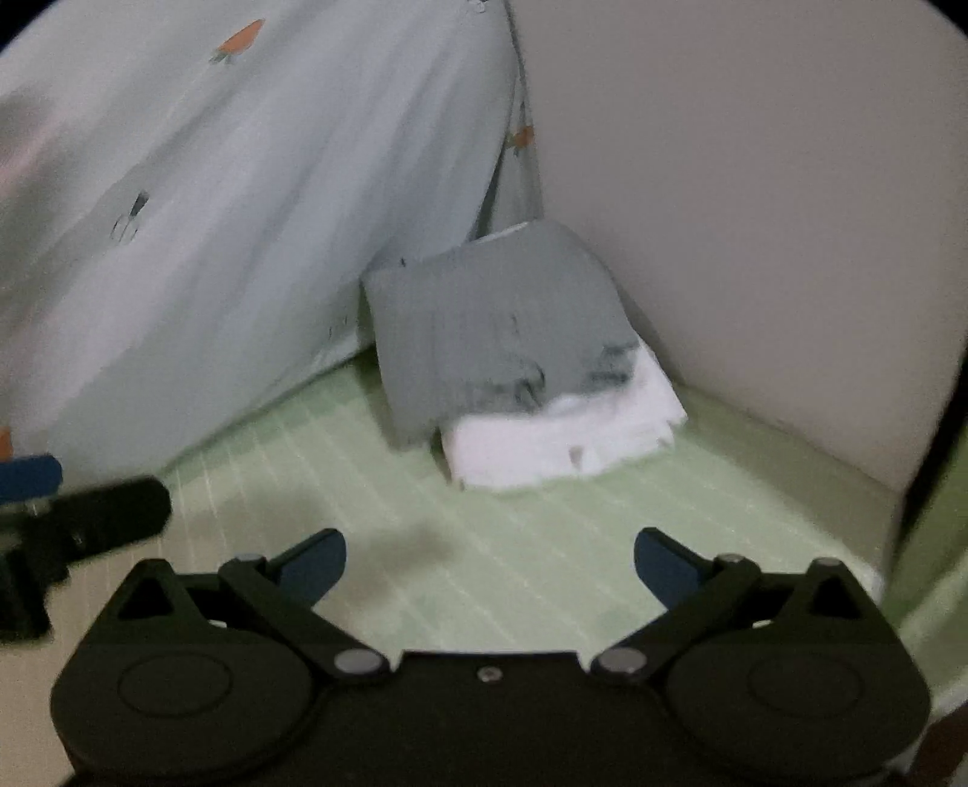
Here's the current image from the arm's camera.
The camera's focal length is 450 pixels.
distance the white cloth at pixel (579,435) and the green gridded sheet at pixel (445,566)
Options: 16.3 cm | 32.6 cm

16.3 cm

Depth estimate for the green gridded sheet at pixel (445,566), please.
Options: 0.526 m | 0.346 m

0.346 m

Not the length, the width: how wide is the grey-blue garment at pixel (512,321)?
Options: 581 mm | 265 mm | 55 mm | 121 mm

265 mm

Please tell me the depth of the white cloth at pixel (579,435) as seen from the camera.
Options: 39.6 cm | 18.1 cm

39.6 cm

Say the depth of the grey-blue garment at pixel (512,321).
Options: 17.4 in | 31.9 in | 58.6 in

17.4 in

